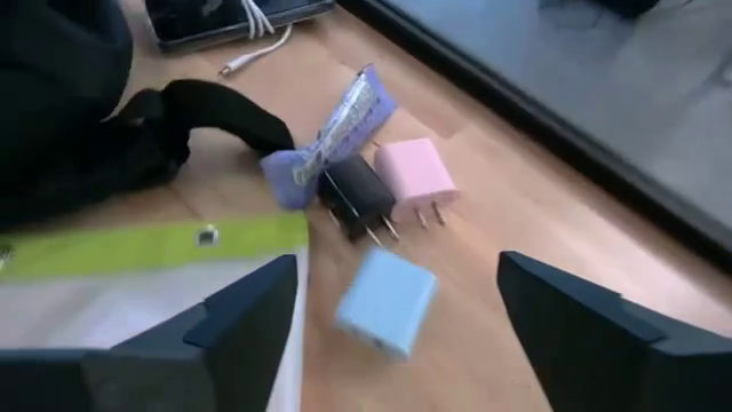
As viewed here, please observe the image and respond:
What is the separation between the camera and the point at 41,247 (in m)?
0.20

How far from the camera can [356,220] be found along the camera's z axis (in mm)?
211

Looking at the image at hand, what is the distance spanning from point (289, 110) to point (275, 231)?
10.2cm

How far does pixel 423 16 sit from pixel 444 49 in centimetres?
4.8

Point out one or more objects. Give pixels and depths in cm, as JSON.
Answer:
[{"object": "light-blue charger block", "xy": [389, 302], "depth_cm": 18.7}, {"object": "purple wrapper", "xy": [337, 127], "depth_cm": 24.0}, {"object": "pink charger", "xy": [418, 176], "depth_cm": 22.5}, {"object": "black charger", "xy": [360, 199], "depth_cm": 21.2}]

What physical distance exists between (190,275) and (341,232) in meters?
0.09

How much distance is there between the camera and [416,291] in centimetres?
19.1

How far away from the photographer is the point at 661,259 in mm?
254

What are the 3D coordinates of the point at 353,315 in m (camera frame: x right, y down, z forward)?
(-0.007, 0.054, 0.183)

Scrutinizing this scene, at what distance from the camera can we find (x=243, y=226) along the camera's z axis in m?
0.22

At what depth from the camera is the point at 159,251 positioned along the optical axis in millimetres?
209

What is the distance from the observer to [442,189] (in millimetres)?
224

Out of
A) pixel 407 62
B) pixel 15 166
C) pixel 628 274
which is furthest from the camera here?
pixel 407 62

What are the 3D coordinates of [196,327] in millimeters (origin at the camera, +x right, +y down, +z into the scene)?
(-29, 20, 62)

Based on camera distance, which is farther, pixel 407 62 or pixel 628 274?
pixel 407 62

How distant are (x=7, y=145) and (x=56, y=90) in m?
0.04

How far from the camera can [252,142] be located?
232 mm

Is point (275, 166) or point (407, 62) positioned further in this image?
point (407, 62)
